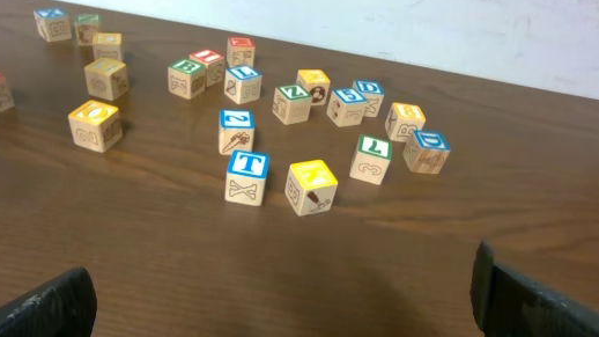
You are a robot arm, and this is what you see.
Input: Does the TCP fall short of the plain yellow cube seen at x=311, y=184 after 93 mm along its heading?
Output: yes
Input: How far do I shift left or right to line up with the plain yellow cube seen at x=311, y=184?
Output: right 23 mm
